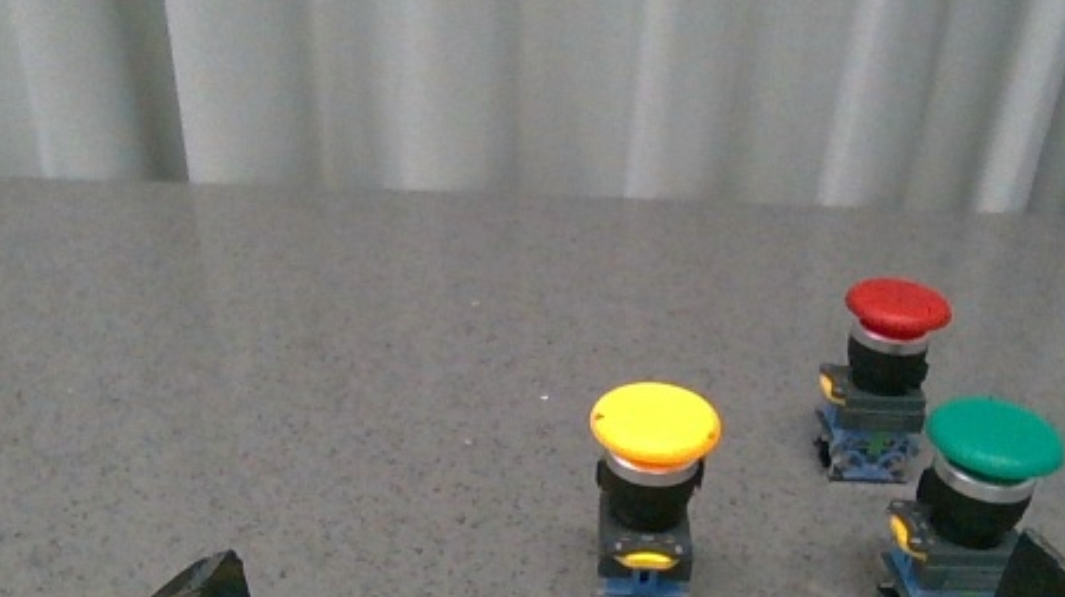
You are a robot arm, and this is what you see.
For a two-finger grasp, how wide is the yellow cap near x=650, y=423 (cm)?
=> 3.8 cm
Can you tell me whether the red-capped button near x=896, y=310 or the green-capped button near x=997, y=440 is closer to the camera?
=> the green-capped button
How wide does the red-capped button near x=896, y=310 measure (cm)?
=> 3.7 cm
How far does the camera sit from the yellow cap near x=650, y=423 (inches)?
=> 11.0 in
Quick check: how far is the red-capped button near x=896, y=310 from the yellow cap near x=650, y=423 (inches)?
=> 5.1 in
